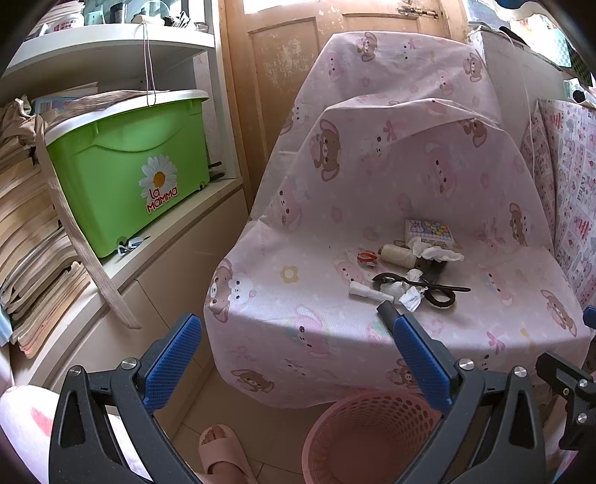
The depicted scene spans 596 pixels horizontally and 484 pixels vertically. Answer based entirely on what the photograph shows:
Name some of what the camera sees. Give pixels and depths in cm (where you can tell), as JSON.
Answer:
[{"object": "green lidded bin", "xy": [126, 174], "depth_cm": 33.0}, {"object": "thread spool", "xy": [398, 255]}, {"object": "crumpled white tissue", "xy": [440, 254], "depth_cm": 24.5}, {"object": "pink mesh basket", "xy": [357, 398]}]

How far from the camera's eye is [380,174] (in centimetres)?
32.5

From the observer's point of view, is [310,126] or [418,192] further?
[310,126]

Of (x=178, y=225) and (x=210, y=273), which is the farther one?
(x=210, y=273)

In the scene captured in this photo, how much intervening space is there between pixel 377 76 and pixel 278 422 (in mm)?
869

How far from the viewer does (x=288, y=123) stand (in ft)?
1.352

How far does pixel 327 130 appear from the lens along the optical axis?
12.88 inches

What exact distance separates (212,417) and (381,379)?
1.648 ft

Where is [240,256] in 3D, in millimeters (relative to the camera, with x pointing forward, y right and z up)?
(302, -75, -11)

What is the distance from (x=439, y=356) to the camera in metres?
0.067

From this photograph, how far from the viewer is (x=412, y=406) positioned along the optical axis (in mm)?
308

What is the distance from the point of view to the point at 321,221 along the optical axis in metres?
0.364

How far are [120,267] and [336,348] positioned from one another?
36.4 cm

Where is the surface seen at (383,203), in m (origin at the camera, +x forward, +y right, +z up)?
(0.341, 0.138, 0.071)

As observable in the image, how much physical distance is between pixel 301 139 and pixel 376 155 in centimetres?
16.5

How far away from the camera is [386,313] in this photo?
0.694 feet

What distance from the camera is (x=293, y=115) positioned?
408 millimetres

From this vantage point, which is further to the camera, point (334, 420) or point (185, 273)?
point (185, 273)
